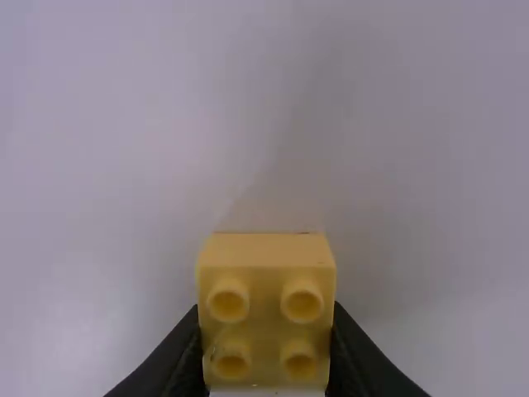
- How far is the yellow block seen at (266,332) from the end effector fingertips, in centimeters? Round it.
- 2 centimeters.
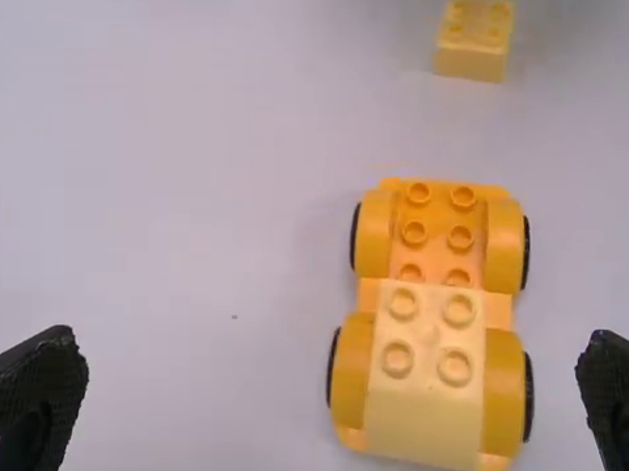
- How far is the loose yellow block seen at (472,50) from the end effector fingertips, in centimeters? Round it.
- 17 centimeters.
